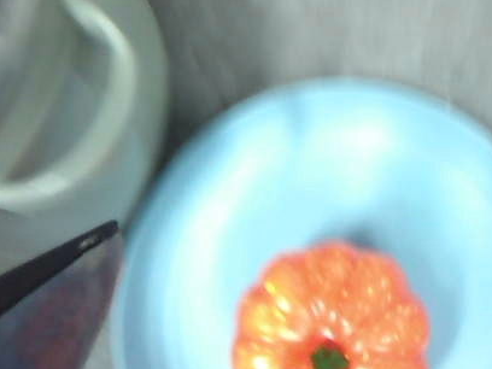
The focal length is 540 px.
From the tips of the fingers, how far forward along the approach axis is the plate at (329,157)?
Close to 14.2 cm.
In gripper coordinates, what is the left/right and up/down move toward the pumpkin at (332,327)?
Move 0.7 cm right and 6.7 cm down.
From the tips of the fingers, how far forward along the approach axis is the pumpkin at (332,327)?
Close to 4.4 cm.
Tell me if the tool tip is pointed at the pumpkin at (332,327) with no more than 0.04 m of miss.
no
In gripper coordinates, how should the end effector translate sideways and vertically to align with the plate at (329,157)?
Move the gripper 0.8 cm right and 4.2 cm down.
